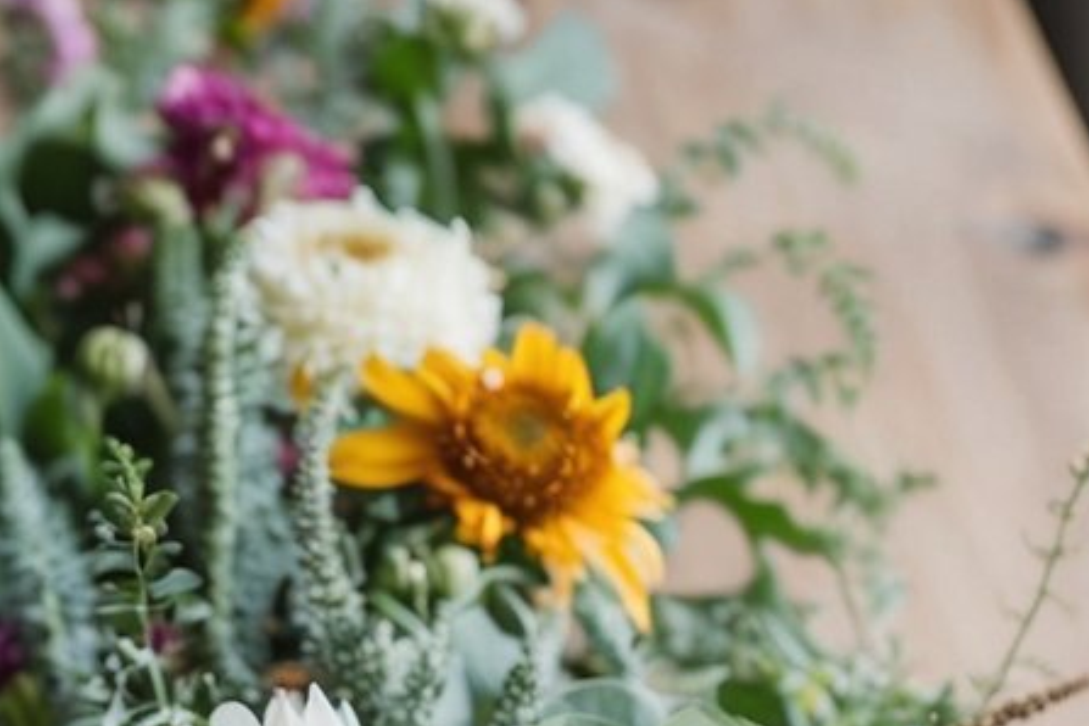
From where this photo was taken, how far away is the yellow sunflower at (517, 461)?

Its depth is about 113.3cm.

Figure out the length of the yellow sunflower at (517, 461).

Roughly 8.8cm at its longest.

